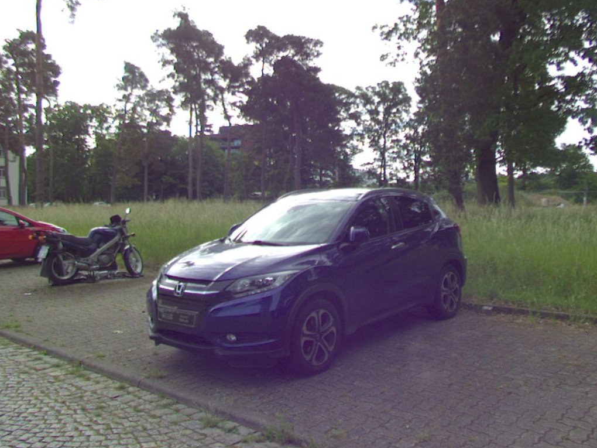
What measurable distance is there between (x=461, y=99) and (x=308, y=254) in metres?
20.0

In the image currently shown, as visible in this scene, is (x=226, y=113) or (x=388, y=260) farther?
(x=226, y=113)

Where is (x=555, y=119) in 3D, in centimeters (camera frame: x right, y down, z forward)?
(1169, -463, 2643)

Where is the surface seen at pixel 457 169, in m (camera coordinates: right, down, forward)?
(6.67, -2.23, 24.44)

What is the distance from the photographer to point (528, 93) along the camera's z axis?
30.0 meters

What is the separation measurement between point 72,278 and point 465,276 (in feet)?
22.2

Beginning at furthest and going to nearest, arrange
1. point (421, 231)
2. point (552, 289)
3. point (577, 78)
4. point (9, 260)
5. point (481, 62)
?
point (577, 78), point (481, 62), point (9, 260), point (552, 289), point (421, 231)

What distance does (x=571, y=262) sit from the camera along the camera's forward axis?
320 inches

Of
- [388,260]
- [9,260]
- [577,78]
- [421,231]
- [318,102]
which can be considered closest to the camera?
[388,260]

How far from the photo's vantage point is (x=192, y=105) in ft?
188

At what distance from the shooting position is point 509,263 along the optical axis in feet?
28.0

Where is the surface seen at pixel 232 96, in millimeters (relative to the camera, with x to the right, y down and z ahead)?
(-8847, -16611, 77137)

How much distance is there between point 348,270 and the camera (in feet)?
17.7

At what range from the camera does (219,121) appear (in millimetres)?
65306

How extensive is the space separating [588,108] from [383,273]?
1057 inches

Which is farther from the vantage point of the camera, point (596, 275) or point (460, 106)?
point (460, 106)

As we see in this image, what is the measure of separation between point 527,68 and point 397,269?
87.1ft

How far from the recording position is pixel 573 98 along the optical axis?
89.6 feet

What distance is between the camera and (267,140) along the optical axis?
7518cm

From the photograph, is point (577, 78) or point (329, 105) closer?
point (577, 78)

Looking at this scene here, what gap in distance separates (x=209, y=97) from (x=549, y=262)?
58938mm

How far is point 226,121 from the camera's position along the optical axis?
2547 inches

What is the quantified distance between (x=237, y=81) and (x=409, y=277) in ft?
185
